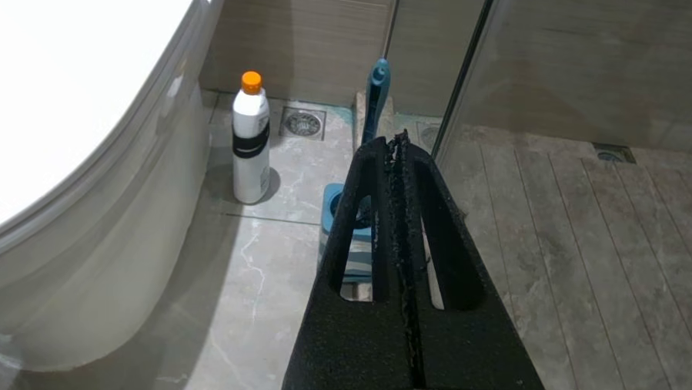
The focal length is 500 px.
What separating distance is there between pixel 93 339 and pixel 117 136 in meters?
0.311

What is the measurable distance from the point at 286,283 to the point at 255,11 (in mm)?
520

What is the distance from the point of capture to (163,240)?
73.1 cm

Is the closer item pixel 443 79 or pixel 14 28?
pixel 14 28

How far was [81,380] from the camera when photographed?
0.654 meters

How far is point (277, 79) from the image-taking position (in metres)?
1.051

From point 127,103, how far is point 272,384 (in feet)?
1.405

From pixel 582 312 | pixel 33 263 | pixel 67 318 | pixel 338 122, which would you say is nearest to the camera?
pixel 33 263

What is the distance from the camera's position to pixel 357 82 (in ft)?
3.439

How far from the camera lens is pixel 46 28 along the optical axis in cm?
52.1

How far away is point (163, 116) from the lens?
1.684 feet

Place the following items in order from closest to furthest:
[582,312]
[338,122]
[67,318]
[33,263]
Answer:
[33,263]
[67,318]
[582,312]
[338,122]

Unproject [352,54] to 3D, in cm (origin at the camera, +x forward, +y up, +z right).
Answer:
(100.8, 29.0, 1.0)

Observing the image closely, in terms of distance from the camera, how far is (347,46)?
0.998m

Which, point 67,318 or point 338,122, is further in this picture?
point 338,122

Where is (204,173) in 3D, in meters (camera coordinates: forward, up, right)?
(0.900, 0.040, -0.260)

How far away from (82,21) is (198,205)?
392 mm

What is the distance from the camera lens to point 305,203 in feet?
3.009

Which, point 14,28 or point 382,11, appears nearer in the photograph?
point 14,28

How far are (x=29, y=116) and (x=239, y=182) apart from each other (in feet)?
1.362

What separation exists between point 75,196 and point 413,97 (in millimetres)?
739

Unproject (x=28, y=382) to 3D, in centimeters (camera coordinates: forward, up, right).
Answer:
(64.5, -24.5, -41.6)

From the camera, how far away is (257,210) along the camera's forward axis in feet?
2.903
